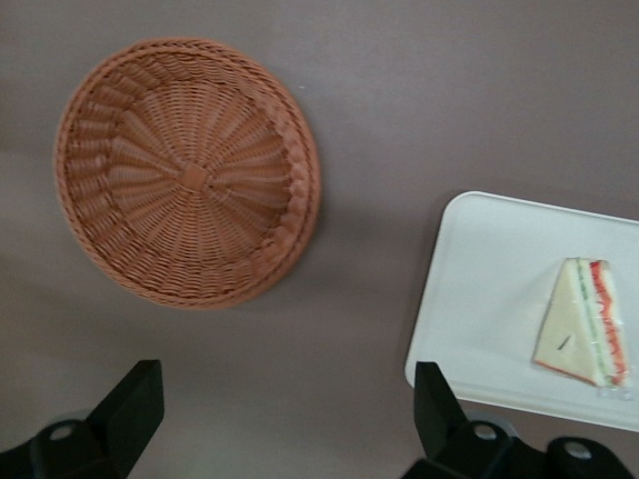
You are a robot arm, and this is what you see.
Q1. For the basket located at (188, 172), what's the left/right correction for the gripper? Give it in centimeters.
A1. Lining my fingers up with the basket located at (188, 172) takes a sideways move of 14.4 cm left.

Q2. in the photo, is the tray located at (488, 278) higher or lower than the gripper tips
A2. In the photo, the tray located at (488, 278) appears higher than the gripper tips.

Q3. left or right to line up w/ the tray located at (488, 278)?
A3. The tray located at (488, 278) is positioned to the gripper's right.

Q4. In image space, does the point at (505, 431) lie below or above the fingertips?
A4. In the image, the point at (505, 431) is below the fingertips.

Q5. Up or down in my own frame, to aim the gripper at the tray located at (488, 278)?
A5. For pointing at the tray located at (488, 278), the required vertical shift in gripper coordinates is down.

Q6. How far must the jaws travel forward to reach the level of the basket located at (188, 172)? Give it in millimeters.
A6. Moving straight along its axis, the tool tip reaches the level of the basket located at (188, 172) after 353 mm.

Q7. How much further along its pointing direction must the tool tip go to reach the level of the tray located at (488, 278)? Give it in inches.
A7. Along where the gripper points, the separation between its tips and the tray located at (488, 278) is 13.9 in.

